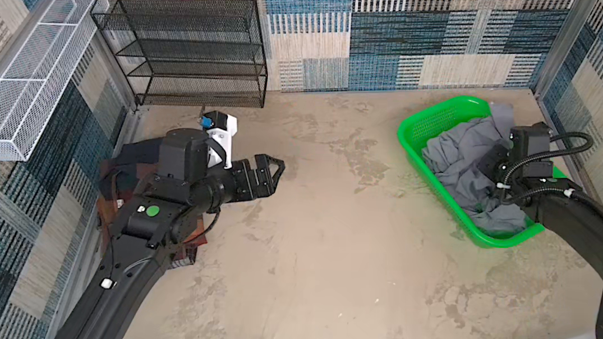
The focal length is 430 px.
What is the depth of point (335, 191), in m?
1.027
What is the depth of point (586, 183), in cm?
107.5
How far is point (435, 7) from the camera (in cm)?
107.2
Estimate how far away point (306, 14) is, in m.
1.082
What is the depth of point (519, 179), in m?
0.716
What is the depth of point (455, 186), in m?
0.970
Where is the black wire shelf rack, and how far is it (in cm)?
(214, 55), 116.8 cm
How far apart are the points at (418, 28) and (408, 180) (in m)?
0.400
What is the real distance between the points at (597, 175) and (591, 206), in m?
0.551
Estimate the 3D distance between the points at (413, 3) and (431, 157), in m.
0.389
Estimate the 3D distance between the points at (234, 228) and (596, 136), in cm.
89.4
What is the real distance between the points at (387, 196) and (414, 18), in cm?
46.2
